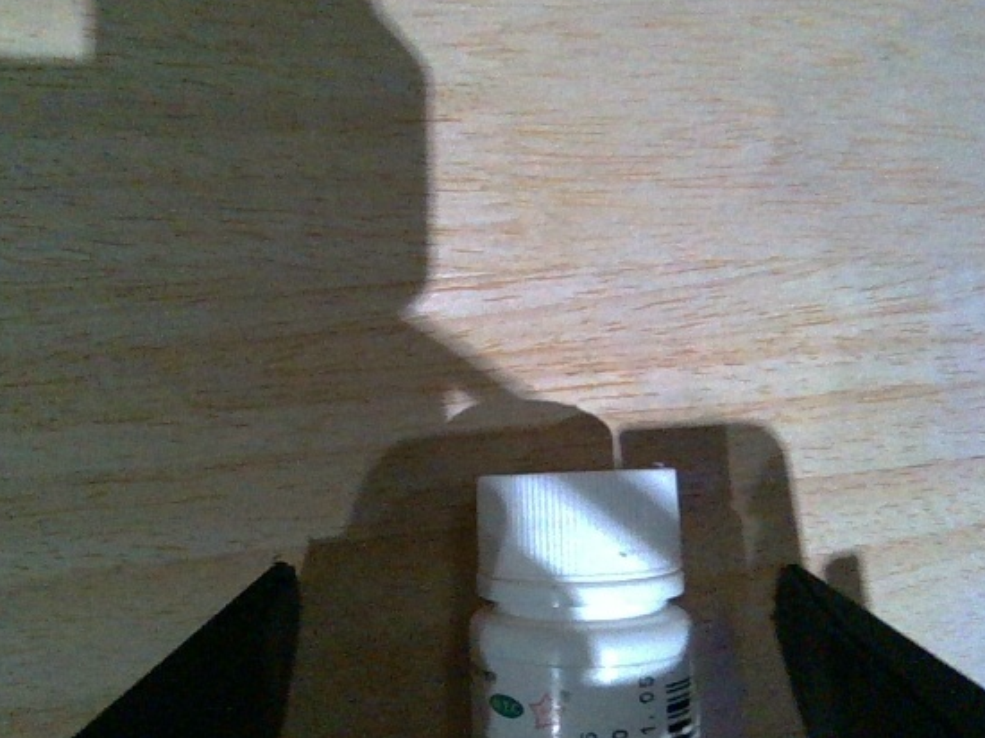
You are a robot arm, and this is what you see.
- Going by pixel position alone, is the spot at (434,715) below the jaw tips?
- Yes
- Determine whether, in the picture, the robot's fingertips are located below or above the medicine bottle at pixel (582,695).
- Above
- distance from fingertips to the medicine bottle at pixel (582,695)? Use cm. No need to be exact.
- About 2 centimeters
